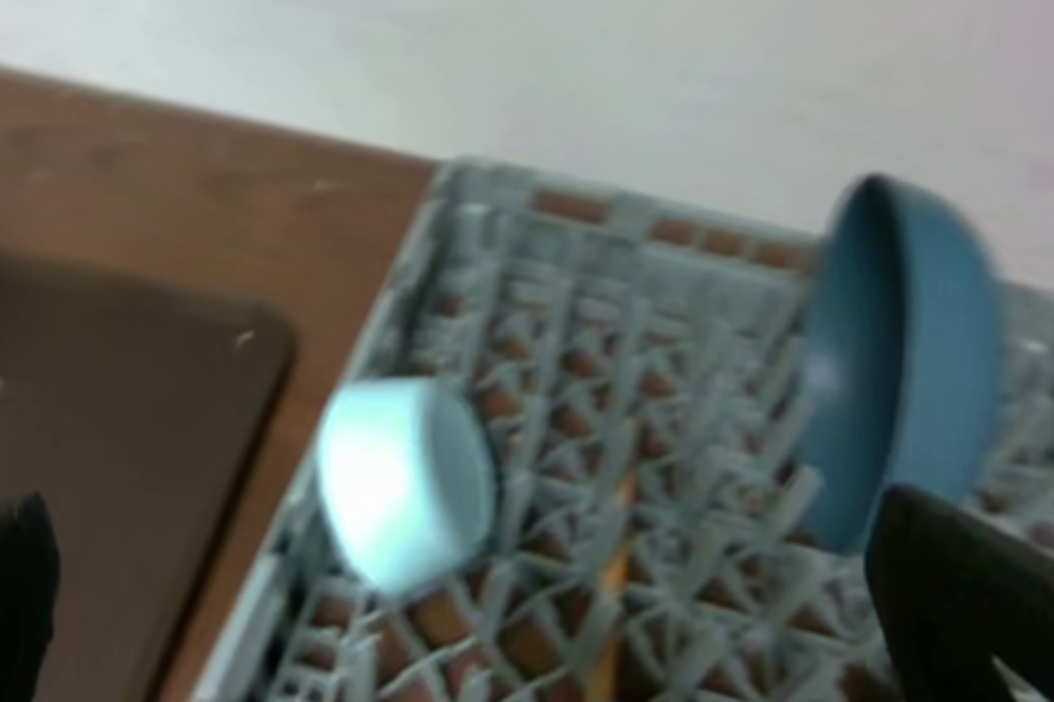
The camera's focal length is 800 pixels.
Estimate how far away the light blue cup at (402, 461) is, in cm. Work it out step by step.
Physical size ≈ 10.3 cm
Edges: (387, 381), (427, 582)
Size in pixels = √((427 - 387)² + (582 - 381)²) = 205 px
Distance = focal length · physical size / size in pixels = 800 · 10.3 / 205 = 40.2 cm
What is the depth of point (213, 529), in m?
0.476
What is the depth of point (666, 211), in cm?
60.8
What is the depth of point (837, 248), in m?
0.494
